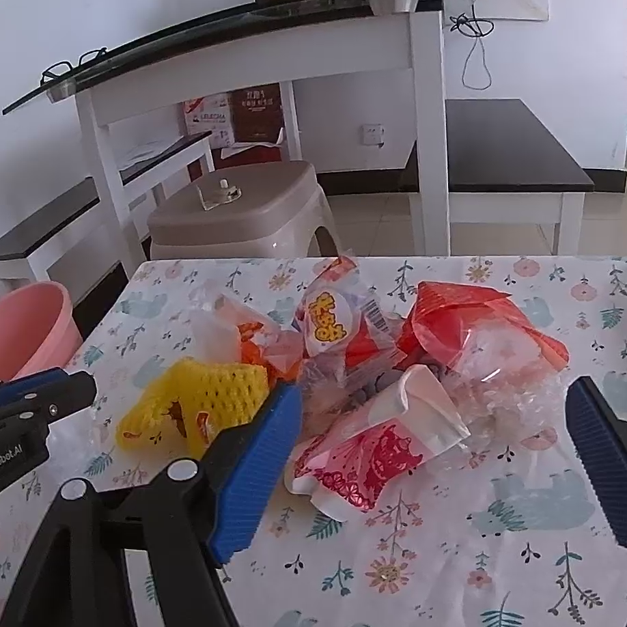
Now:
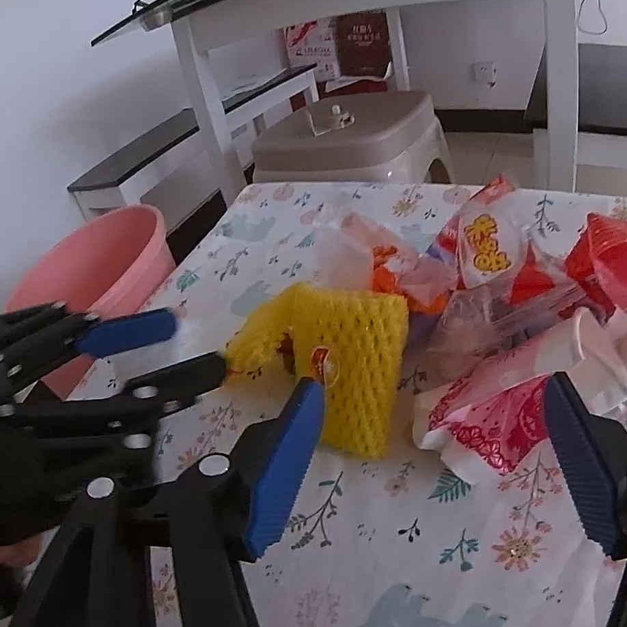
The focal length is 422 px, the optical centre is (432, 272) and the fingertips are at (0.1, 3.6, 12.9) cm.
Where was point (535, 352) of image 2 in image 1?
[370, 407]
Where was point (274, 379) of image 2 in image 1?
[172, 442]
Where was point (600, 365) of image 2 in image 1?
[433, 412]
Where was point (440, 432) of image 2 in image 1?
[306, 479]
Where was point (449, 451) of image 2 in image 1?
[317, 495]
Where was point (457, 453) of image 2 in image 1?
[324, 495]
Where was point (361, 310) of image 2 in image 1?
[230, 380]
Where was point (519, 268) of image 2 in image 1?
[352, 337]
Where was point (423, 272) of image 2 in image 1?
[283, 343]
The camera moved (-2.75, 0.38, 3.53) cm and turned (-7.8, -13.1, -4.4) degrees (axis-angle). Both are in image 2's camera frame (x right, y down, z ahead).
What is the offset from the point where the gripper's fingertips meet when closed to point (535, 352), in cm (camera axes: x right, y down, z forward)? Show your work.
Same point in image 1: (370, 407)
Lens distortion: too large to triangulate
Estimated depth ≈ 15.1 cm
Right of the camera ≈ 3.8 cm
Down from the camera ≈ 3.0 cm
Offset = (right, down, depth) - fingertips = (3.8, 3.0, 15.1) - (0.1, 3.6, 12.9) = (3.7, -0.6, 2.2) cm
Would closing now pinch that exact spot? no
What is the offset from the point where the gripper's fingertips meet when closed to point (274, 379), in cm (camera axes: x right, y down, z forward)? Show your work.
Same point in image 1: (172, 442)
Lens distortion: too large to triangulate
Estimated depth ≈ 23.3 cm
Right of the camera ≈ -9.4 cm
Down from the camera ≈ 6.4 cm
Offset = (right, down, depth) - fingertips = (-9.4, 6.4, 23.3) - (0.1, 3.6, 12.9) = (-9.5, 2.8, 10.4) cm
Would closing now pinch that exact spot? no
